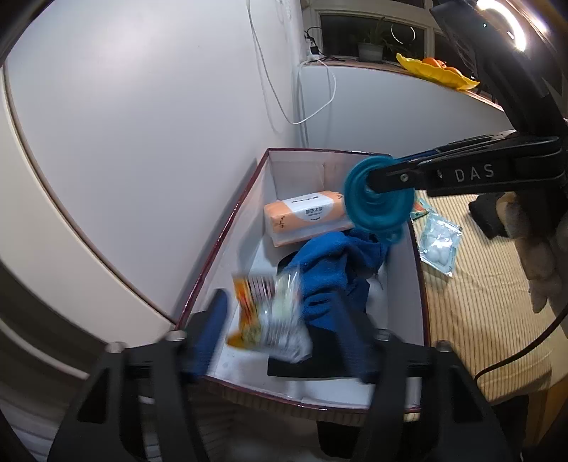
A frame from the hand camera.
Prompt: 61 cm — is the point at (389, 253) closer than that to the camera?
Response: Yes

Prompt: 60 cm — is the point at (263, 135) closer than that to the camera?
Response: Yes

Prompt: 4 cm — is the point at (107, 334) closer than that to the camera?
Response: No

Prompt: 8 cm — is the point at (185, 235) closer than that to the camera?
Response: No

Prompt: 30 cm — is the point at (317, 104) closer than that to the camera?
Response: No

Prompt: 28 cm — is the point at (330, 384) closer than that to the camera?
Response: Yes

